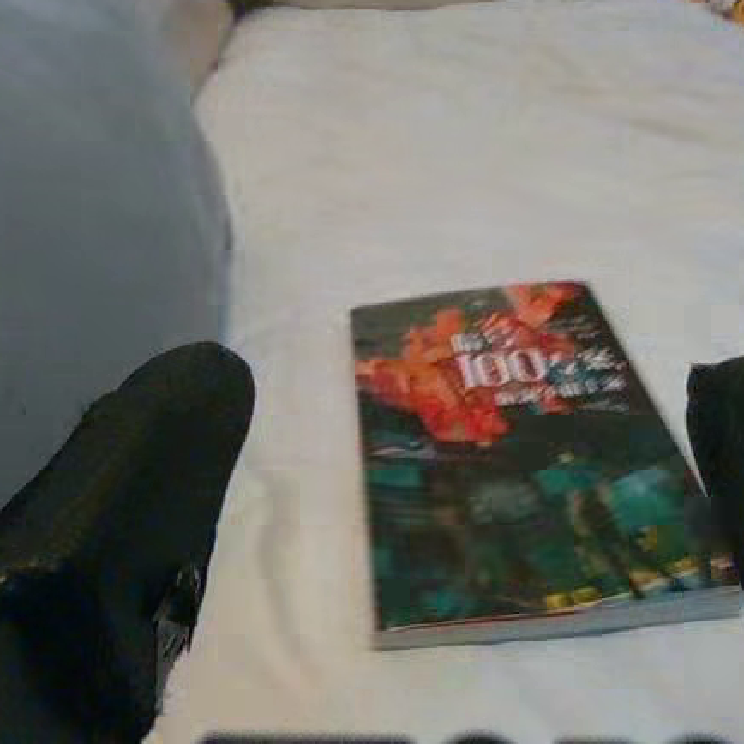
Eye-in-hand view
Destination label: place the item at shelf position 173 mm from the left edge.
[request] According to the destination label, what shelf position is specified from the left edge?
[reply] The specified shelf position is 173 mm from the left edge.
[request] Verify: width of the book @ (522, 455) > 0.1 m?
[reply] yes
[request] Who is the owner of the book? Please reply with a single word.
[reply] Unknown
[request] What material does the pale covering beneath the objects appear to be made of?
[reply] White fabric
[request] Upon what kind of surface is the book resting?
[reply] The book is lying on a slightly wrinkled white cloth surface.
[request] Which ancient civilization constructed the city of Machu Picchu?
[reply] The Inca civilization
